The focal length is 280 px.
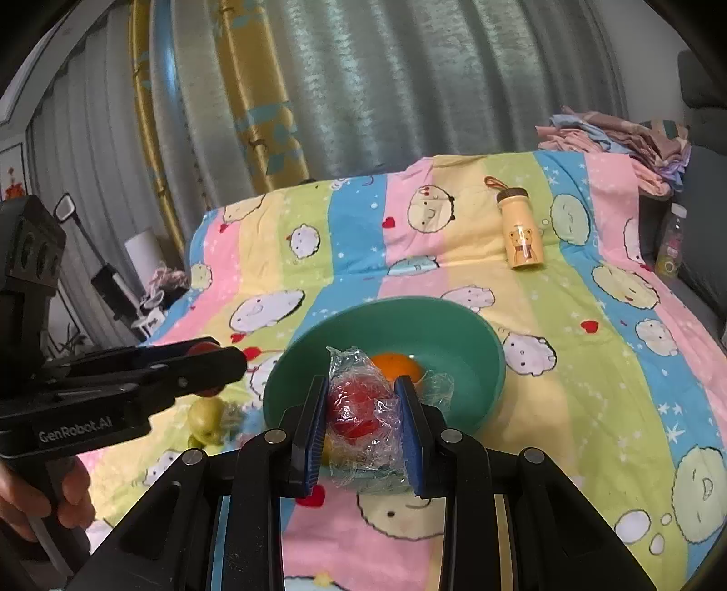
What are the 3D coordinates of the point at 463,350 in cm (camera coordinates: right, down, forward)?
(10.2, 3.9, 26.4)

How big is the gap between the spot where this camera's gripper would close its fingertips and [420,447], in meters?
0.057

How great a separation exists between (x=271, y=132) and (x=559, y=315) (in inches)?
40.97

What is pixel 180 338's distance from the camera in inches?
20.35

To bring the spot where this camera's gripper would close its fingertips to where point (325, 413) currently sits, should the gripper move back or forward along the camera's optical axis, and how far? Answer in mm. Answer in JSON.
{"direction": "back", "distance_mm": 26}

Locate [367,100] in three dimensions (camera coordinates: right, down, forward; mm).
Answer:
(21, -724, 765)

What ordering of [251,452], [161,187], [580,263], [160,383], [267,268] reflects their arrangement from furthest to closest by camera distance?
[161,187] → [267,268] → [580,263] → [160,383] → [251,452]

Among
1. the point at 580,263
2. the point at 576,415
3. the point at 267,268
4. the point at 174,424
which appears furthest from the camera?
the point at 267,268

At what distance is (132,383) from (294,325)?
1.254 feet

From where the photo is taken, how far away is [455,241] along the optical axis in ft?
1.655

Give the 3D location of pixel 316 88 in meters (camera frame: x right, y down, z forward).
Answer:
(-0.152, -0.765, 0.735)

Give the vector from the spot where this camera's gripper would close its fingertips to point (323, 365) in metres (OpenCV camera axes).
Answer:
(-0.043, 0.024, 0.177)

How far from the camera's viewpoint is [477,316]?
24.0 cm

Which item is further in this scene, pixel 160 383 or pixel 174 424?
pixel 174 424

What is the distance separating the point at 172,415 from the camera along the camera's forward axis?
12.82 inches

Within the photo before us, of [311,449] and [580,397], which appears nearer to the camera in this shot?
[311,449]

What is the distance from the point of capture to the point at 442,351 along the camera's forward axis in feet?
0.946

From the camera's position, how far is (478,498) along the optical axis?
0.168 feet

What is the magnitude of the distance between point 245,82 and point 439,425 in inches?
46.37

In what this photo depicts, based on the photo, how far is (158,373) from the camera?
93 mm

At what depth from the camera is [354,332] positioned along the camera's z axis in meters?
0.317

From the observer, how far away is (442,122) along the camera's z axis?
0.789 meters

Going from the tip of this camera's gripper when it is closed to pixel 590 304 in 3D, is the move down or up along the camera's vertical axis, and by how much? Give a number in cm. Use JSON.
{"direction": "up", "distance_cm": 4.6}

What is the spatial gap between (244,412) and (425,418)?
293mm

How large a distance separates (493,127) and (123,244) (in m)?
1.824

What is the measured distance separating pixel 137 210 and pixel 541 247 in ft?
5.354

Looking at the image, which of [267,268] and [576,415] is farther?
[267,268]
